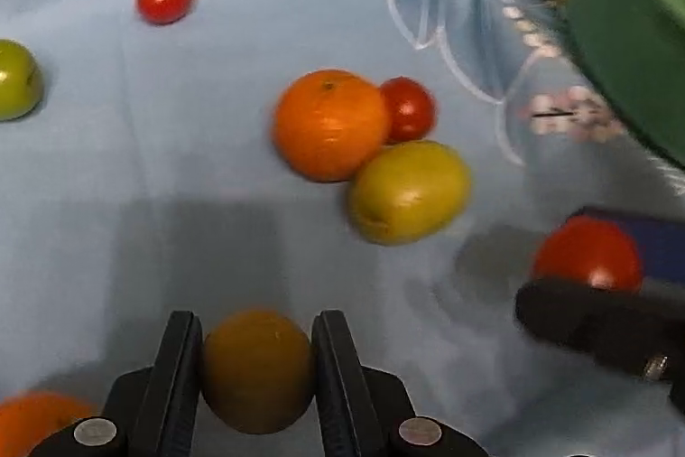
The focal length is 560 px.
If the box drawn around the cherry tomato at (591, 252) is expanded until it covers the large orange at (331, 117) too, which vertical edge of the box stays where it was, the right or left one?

right

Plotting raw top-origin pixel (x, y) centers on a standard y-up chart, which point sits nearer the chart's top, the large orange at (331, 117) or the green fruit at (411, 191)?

the green fruit

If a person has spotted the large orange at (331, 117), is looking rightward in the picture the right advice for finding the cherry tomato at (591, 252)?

yes

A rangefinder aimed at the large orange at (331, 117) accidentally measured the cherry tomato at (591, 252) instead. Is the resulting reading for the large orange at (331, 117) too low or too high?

too low

